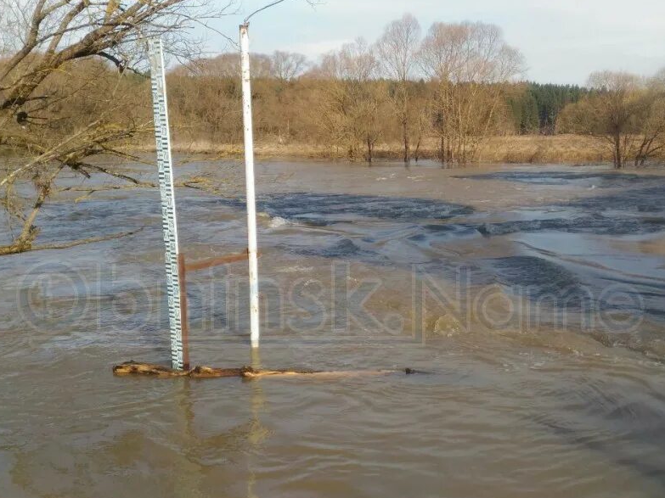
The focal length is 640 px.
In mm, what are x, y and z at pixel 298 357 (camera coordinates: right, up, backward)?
(-362, -1157, -6822)

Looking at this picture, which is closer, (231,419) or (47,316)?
(231,419)

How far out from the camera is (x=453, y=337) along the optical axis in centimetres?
748

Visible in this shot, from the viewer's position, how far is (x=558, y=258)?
482 inches

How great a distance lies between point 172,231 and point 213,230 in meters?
11.7

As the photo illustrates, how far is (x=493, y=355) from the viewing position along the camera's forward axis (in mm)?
6814

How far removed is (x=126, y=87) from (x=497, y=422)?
4.84 m

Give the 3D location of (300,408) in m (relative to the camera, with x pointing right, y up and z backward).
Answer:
(-0.27, -1.35, -5.41)

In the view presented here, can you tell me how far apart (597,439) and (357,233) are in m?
11.6

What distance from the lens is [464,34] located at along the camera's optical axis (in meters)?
41.6

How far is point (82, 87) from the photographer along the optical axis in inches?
251

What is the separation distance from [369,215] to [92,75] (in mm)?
13631

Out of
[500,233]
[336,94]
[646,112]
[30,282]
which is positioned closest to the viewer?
[30,282]

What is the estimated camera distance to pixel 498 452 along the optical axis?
4.62 meters

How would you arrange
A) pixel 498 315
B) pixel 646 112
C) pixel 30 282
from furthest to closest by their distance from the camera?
pixel 646 112
pixel 30 282
pixel 498 315

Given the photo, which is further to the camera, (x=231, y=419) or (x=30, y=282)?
(x=30, y=282)

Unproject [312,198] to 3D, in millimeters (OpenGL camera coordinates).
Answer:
(-792, 1948, -24905)

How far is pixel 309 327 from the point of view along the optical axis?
7.92 metres

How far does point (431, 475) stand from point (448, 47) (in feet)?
135

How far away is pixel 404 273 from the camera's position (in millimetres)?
11051

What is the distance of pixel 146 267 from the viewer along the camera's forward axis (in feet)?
38.6

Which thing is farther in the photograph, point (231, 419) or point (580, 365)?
point (580, 365)

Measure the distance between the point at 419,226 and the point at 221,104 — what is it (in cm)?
1050
